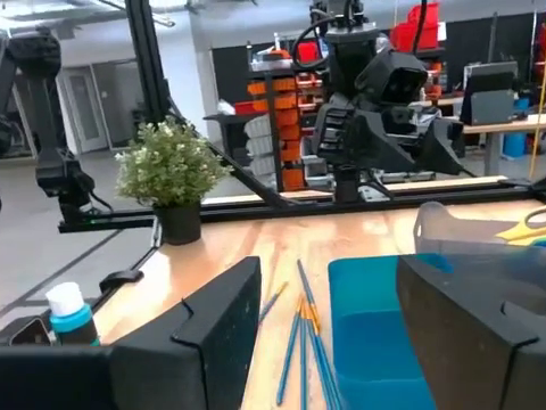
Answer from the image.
[request] The tray located at <381, 330> closer than 0.8 metres to the lens?
[reply] yes
[request] Please determine how far apart the tray located at <381, 330> and the surface at <84, 383> are. I need it in metres. Round it. Tell me briefly.
[reply] About 0.4 metres, straight-line.
[request] What's the camera's distance to the surface at <23, 300>? I need it in metres. Round it. Tell me briefly.
[reply] Somewhere near 2.3 metres.
